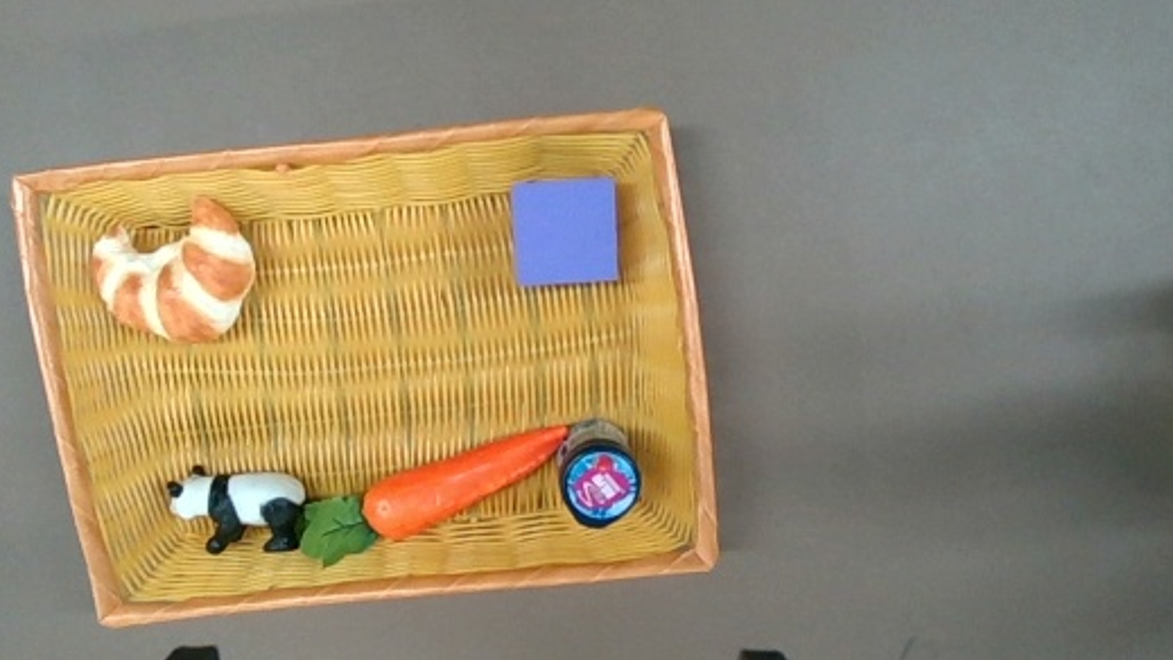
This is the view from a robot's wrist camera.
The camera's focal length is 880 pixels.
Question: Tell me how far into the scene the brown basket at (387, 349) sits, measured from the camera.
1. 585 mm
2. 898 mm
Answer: 1

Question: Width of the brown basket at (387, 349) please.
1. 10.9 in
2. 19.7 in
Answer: 1

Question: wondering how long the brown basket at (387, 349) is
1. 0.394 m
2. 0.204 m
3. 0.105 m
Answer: 1

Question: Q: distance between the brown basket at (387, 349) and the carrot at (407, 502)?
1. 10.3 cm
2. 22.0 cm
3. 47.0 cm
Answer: 1

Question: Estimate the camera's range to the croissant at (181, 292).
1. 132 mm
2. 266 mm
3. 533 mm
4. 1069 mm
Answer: 3

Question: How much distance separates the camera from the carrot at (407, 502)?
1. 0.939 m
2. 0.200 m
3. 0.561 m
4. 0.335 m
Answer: 3

